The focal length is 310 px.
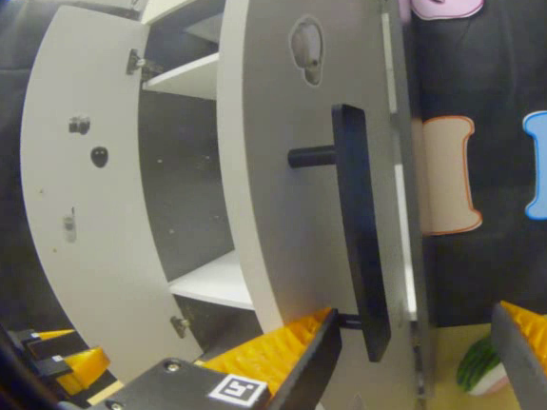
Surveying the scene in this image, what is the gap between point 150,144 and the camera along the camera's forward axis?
582mm

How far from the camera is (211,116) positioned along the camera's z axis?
75.2 cm

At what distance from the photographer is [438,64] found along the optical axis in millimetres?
512

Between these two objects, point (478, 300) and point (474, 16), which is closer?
point (474, 16)

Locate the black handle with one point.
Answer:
(360,225)

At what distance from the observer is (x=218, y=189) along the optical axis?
0.777m

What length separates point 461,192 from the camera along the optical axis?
0.560 m

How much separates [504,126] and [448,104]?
137 mm

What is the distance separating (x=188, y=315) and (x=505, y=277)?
75.2 cm

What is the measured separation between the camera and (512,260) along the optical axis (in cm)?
53.4

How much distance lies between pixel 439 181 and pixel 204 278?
56.2cm

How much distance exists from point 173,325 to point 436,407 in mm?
566

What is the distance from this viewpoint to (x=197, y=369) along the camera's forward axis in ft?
0.298

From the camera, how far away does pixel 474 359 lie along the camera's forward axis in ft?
1.481

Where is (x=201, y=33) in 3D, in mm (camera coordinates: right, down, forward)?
(-228, -439, 620)

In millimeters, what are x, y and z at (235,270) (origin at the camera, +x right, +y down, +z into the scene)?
(-90, 155, 641)

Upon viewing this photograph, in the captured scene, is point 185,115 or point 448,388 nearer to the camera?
point 448,388

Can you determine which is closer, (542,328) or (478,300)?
(542,328)
